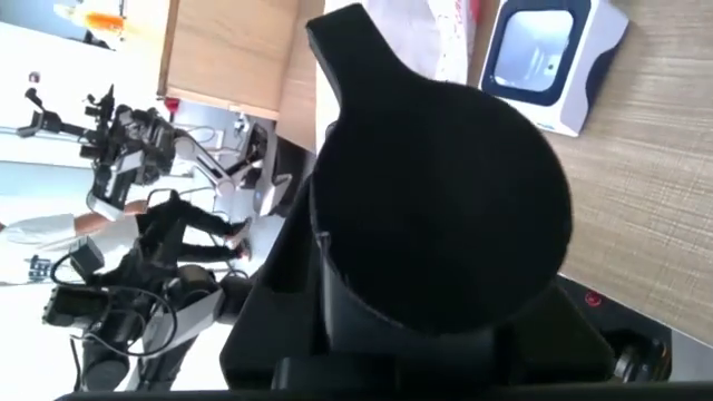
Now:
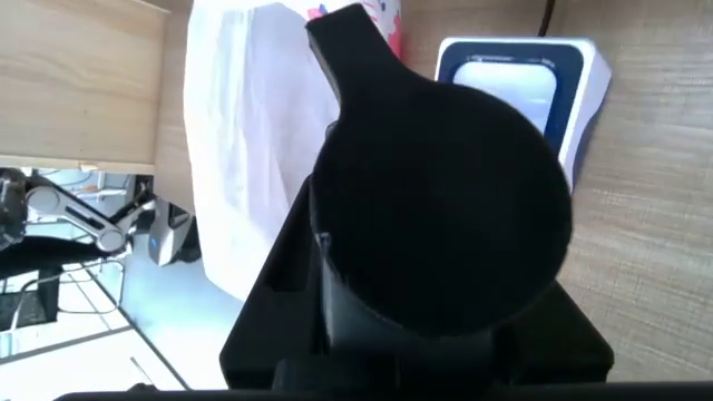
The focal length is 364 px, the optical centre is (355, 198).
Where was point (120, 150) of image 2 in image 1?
[256, 98]
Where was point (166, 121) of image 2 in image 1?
[292, 77]
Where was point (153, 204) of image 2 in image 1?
[260, 163]
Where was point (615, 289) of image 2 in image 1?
[613, 181]
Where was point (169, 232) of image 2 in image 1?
[272, 187]
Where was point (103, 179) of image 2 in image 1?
[221, 141]
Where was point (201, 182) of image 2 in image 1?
[323, 107]
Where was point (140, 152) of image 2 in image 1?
[270, 101]
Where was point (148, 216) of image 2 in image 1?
[255, 174]
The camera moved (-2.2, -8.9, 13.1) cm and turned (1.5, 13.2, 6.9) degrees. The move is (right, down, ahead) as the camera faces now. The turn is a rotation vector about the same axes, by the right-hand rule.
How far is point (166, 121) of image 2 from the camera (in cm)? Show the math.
Same point in image 1: (292, 77)
Lens distortion: small
Without the rotation = (292, 77) rotated by (-1.5, -13.2, -6.9) degrees = (186, 93)
Disparity in y = 93 - 121 = -28 px
Pixels from centre = 93 - 198 = -105 px
Depth = (focal length * move down - pixels from centre * move ahead) / disparity = (364 * (-8.9) - (-105) * 13.1) / (-28) = (-3239.6 - (-1375.5)) / (-28) = -1864.1 / (-28) = 66.6 cm
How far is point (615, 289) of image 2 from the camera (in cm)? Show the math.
Same point in image 1: (613, 181)
Lens distortion: small
Without the rotation = (613, 181) rotated by (-1.5, -13.2, -6.9) degrees = (500, 170)
Disparity in y = 170 - 289 = -119 px
Pixels from centre = 170 - 198 = -28 px
Depth = (focal length * move down - pixels from centre * move ahead) / disparity = (364 * (-8.9) - (-28) * 13.1) / (-119) = (-3239.6 - (-366.8)) / (-119) = -2872.8 / (-119) = 24.1 cm
